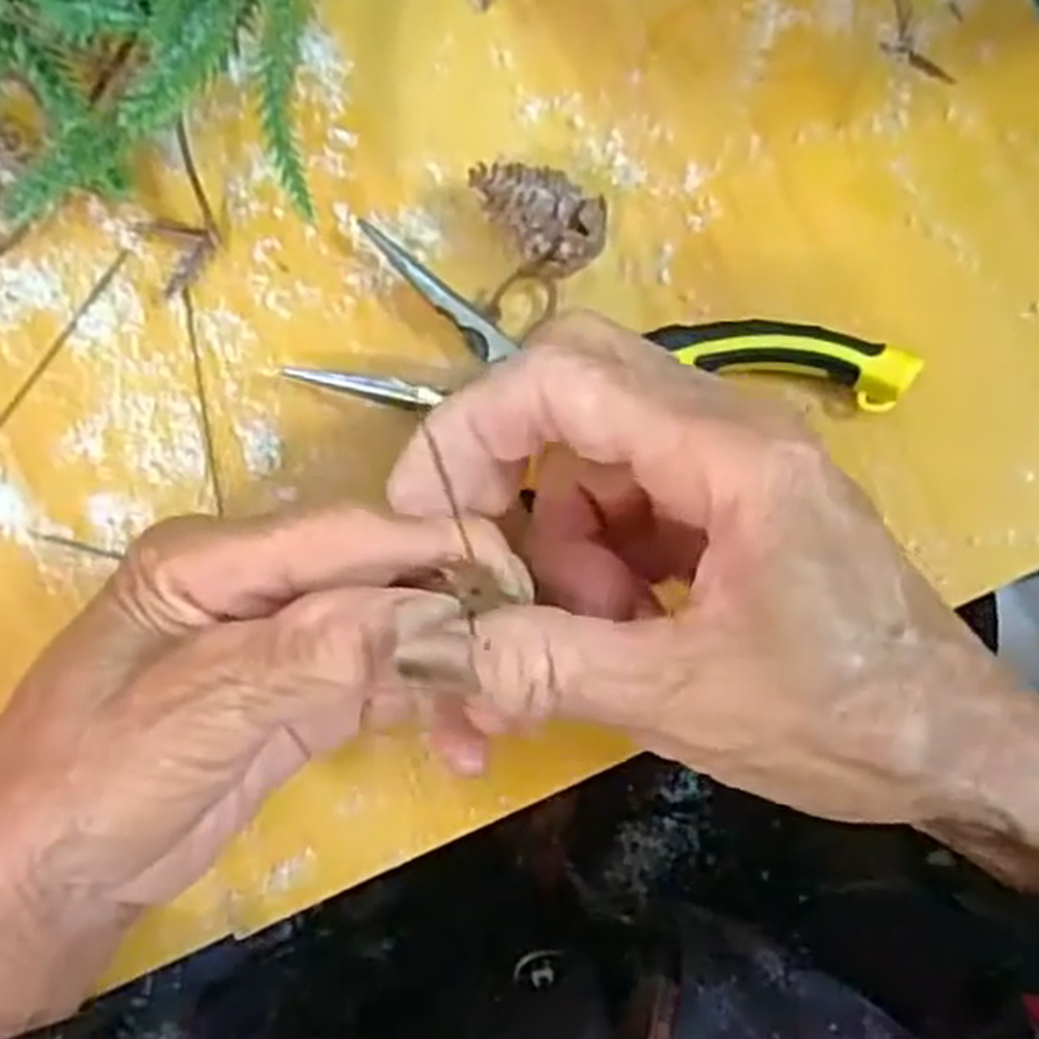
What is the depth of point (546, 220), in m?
0.265
